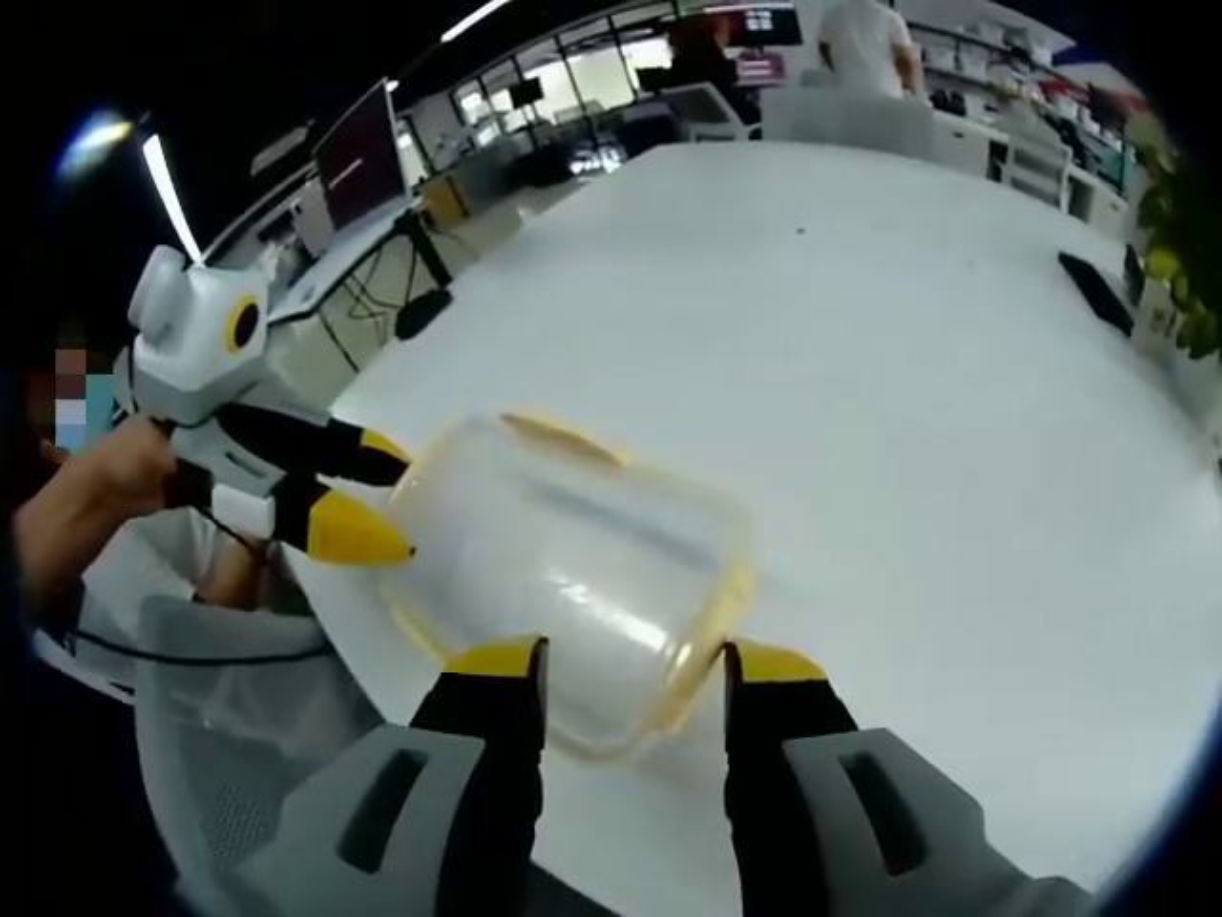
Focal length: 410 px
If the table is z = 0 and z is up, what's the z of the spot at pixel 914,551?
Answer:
About 0.0 centimeters.
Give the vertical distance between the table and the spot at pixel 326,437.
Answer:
About 11.3 centimeters.
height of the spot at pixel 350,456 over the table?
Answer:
About 9.7 centimeters.
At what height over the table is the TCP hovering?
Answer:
About 6.3 centimeters.
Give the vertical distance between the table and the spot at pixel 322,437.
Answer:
About 11.5 centimeters.
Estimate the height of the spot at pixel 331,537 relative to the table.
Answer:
About 11.3 centimeters.
